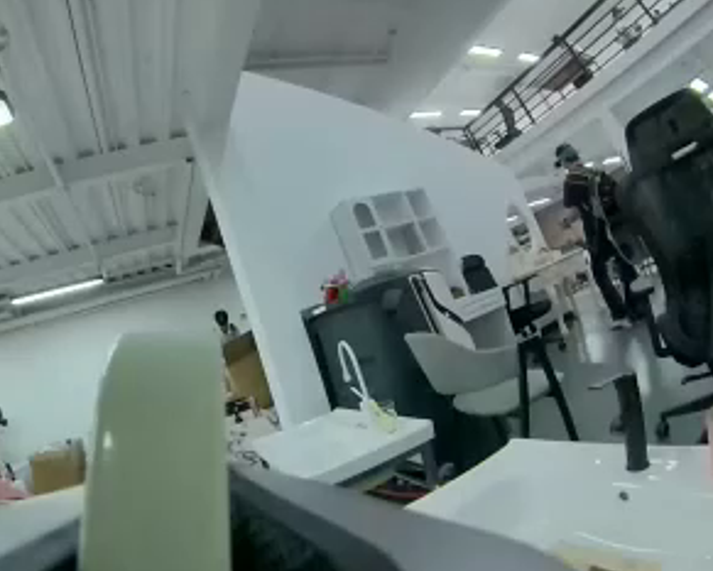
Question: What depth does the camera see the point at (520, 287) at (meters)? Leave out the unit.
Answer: 4.092

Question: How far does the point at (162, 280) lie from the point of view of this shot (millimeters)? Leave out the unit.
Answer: 4392

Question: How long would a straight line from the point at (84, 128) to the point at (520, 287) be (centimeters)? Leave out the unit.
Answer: 423.2

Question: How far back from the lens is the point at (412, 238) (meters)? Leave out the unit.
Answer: 3.642

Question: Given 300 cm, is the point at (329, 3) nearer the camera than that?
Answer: No

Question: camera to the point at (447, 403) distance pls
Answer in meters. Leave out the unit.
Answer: 1.834

